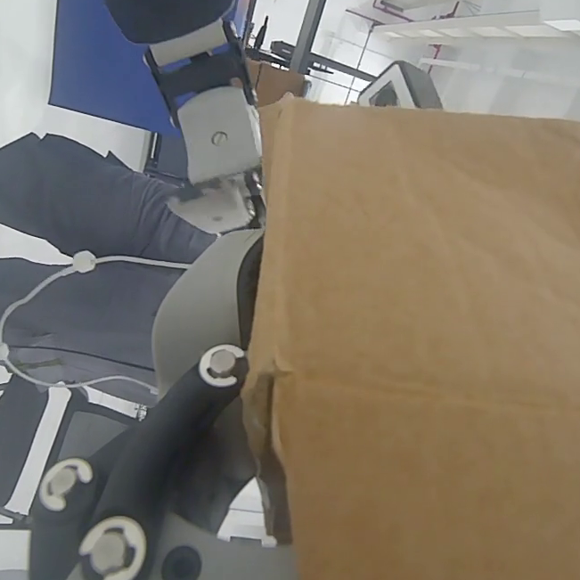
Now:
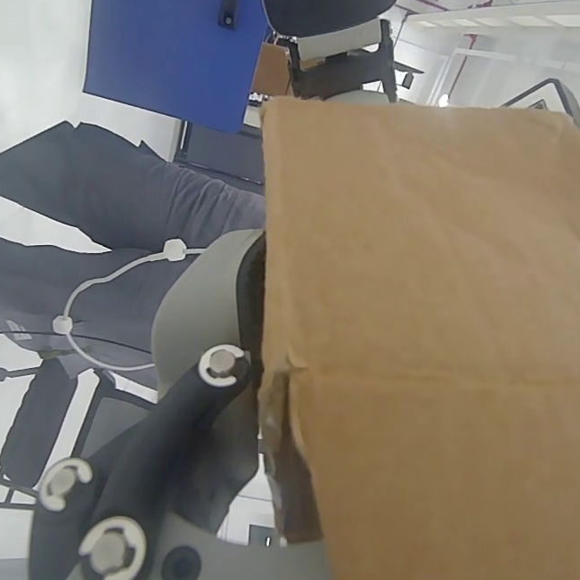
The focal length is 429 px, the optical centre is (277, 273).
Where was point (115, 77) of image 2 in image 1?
[80, 90]
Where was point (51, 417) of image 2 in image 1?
[21, 433]
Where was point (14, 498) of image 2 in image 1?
out of view
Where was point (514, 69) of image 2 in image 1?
[477, 78]
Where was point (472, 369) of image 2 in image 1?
moved
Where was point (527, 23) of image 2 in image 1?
[488, 34]
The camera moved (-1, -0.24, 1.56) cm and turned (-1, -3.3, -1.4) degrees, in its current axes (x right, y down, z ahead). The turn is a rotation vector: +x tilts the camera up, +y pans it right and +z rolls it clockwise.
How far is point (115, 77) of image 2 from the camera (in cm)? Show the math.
In image 1: (80, 90)
Lens distortion: small
Corrected for the turn = (80, 90) rotated by (1, 3.3, 1.4) degrees = (112, 81)
Shift in y = 81 - 77 = 4 px, too small to triangulate
Depth by eye ~ 59.3 cm
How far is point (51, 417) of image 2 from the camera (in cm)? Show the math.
In image 1: (21, 433)
Lens distortion: too large to triangulate
Depth by eye ~ 139.6 cm
